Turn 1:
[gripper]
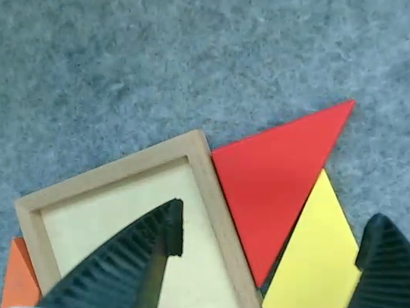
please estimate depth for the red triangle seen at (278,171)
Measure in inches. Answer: Around 6.3 in
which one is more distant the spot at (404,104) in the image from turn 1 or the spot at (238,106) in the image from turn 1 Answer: The spot at (238,106) in the image from turn 1
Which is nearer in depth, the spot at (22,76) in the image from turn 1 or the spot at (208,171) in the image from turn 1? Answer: The spot at (208,171) in the image from turn 1
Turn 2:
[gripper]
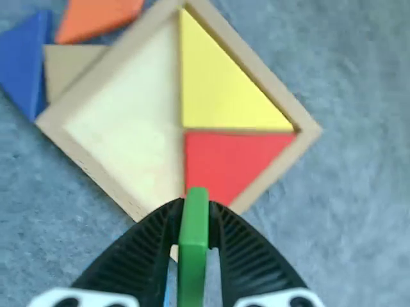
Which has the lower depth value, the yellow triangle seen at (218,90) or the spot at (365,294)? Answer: The yellow triangle seen at (218,90)
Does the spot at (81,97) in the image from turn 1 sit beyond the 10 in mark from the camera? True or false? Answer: False
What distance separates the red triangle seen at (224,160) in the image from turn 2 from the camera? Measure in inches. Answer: Around 6.8 in
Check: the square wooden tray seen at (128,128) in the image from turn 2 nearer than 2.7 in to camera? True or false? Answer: False
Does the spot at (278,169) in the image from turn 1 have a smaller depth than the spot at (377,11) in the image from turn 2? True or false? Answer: True
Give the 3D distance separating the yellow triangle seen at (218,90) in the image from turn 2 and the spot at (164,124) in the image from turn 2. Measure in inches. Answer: Around 1.5 in
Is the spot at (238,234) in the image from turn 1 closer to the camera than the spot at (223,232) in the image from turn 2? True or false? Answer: False
